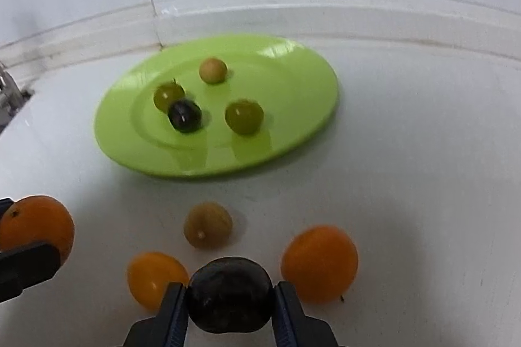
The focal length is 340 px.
Operator: From the camera's point of view, is the small tan fruit located at column 207, row 224 or the green plate farther away?
Robot: green plate
Operator: is the dark fruit located at column 229, row 294 over 50 mm wide
Write 1 for yes and 0 for no.
Robot: 0
Operator: Give me the width of the small tan fruit located at column 207, row 224, please. [millimetres] Leave out the unit.
Robot: 28
Operator: Please report the distance between the lens and the dark fruit located at column 229, row 294. [millimetres] Leave out the unit.
Robot: 110
Operator: Roughly how far is the green plate located at column 278, row 73 from the dark fruit located at column 229, row 294 in the actual scene? [millimetres] Leave out the unit.
Robot: 259
